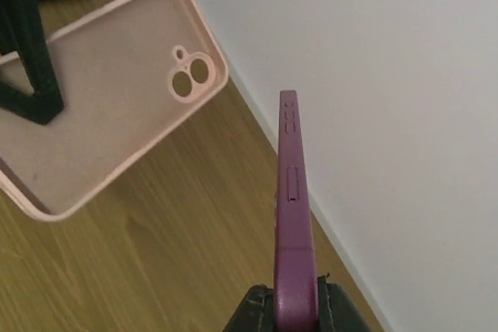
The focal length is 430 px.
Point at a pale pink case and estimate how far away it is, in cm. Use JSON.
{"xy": [138, 63], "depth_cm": 25.3}
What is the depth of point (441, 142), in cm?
47.6
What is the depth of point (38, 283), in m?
0.322
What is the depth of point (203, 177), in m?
0.471
